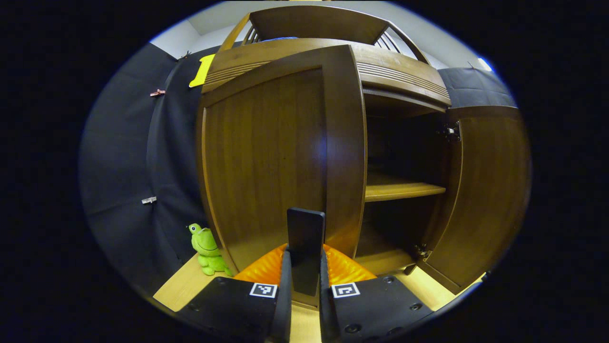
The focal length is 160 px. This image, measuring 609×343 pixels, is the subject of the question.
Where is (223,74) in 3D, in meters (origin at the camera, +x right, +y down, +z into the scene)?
(-0.157, -0.222, 0.205)

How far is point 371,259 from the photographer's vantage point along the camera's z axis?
382 millimetres

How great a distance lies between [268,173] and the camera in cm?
17.4

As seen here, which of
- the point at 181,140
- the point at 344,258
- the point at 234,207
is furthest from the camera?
the point at 181,140

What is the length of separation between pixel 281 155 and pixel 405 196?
260mm

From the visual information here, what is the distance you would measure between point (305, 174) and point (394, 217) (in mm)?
528

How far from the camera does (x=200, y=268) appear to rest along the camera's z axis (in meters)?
0.374

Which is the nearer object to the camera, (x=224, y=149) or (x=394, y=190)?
(x=224, y=149)

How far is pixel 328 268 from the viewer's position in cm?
9.0

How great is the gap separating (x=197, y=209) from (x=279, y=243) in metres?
0.784

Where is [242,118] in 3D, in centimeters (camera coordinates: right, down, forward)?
(-8.1, -8.4, 17.9)

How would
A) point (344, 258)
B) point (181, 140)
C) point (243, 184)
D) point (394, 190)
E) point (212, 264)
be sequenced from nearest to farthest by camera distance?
point (344, 258) < point (243, 184) < point (394, 190) < point (212, 264) < point (181, 140)

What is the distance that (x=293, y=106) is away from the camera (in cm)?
14.8

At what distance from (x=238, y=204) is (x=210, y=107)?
19.9 centimetres

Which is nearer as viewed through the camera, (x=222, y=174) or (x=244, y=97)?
(x=244, y=97)

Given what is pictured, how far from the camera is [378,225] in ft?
1.958

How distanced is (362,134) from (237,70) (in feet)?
0.890

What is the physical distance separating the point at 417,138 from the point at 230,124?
1.539 feet

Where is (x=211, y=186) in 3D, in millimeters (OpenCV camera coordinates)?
(-165, 25, 237)

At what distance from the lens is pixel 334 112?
0.126m

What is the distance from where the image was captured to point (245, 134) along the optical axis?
18.0cm

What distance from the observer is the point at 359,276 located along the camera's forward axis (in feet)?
0.240

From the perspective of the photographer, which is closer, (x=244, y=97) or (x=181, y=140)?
(x=244, y=97)
